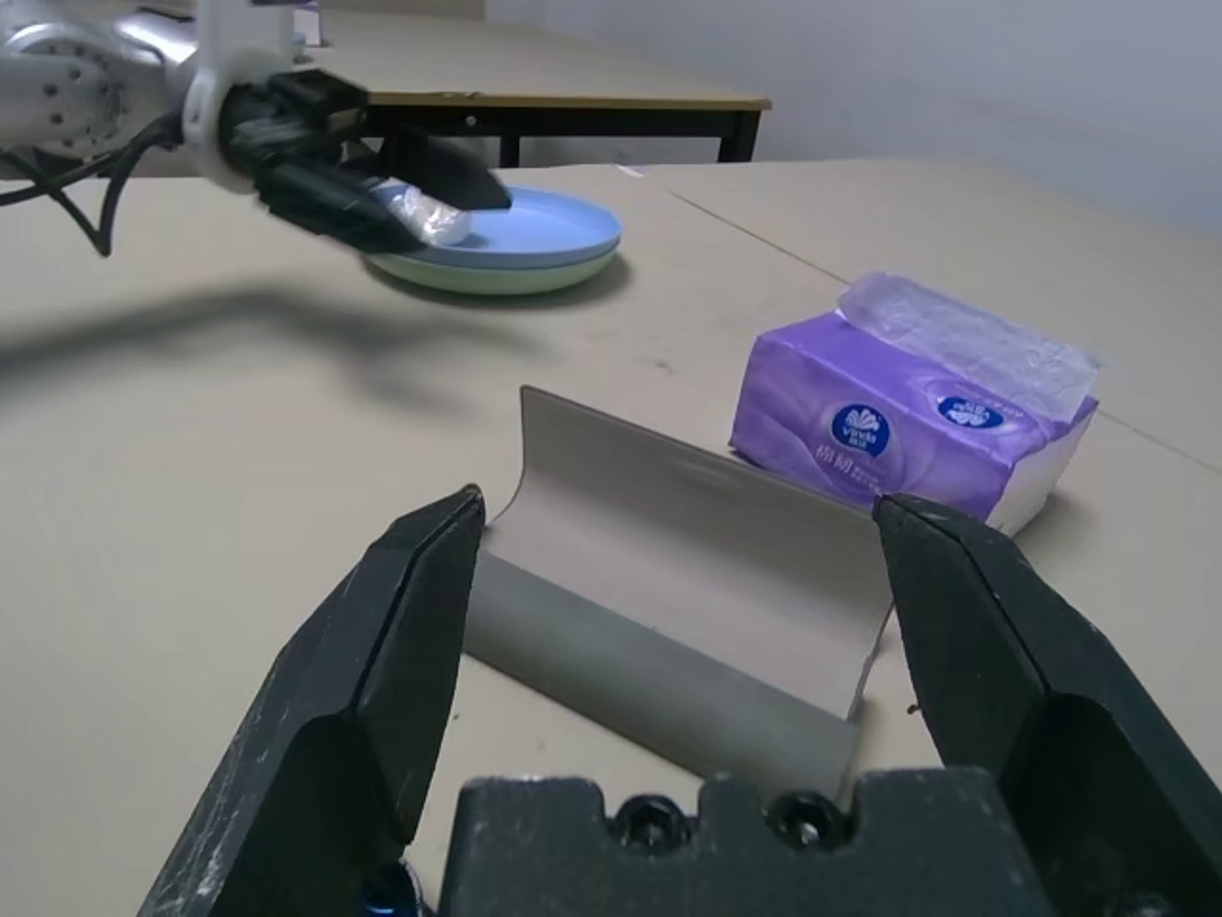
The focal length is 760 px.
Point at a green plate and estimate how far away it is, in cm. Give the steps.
Location: (482, 281)
Edge pixels: (398, 277), (598, 272)
Size in pixels = √((598 - 398)² + (277 - 272)²) = 200 px
True size ≈ 13.0 cm
Depth = focal length · true size / size in pixels = 760 · 13.0 / 200 = 49.4 cm
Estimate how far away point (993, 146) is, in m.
1.333
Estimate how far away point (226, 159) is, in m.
0.348
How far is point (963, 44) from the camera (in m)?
1.342
